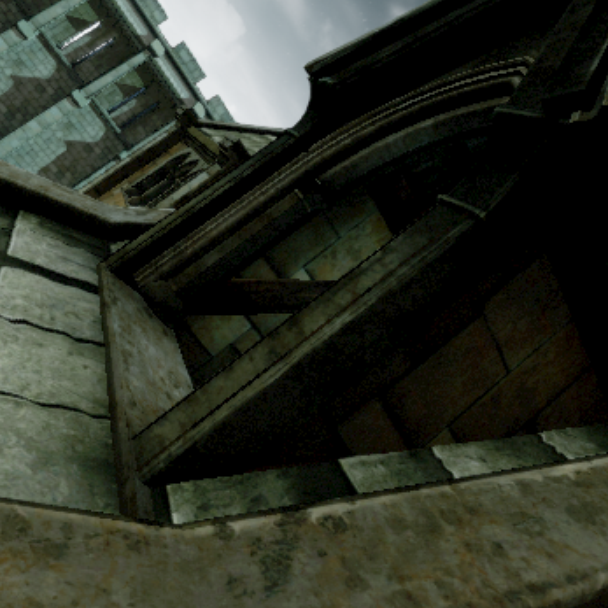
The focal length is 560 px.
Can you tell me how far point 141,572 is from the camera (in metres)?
1.80

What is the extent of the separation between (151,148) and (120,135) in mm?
16098

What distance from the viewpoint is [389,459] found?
2.86m

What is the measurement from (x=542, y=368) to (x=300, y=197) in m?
2.19

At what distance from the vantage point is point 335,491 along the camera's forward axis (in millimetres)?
2615

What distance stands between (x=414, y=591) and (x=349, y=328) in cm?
97

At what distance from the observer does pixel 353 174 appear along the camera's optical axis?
4.42 meters

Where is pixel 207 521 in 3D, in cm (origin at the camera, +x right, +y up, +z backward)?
(-33, -72, -210)

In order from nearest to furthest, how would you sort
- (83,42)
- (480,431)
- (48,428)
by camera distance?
(48,428) → (480,431) → (83,42)

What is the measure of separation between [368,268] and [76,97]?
2763 cm

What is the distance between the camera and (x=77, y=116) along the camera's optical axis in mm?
26749

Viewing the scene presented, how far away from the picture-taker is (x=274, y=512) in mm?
2185

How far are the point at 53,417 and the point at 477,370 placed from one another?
203 centimetres

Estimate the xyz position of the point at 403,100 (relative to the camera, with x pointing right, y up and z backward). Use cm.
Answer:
(80, 165, -429)

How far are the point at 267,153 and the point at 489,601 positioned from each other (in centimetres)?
345

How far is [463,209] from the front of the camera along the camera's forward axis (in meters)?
2.57

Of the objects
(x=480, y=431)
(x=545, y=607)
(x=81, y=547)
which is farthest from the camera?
(x=480, y=431)

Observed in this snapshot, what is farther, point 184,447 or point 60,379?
point 60,379

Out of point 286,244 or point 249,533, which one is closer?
point 249,533

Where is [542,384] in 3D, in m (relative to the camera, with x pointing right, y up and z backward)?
(1.32, -0.41, -3.22)

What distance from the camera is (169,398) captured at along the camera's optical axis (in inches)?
132

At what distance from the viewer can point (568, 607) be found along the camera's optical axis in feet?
6.79

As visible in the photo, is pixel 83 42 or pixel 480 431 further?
pixel 83 42
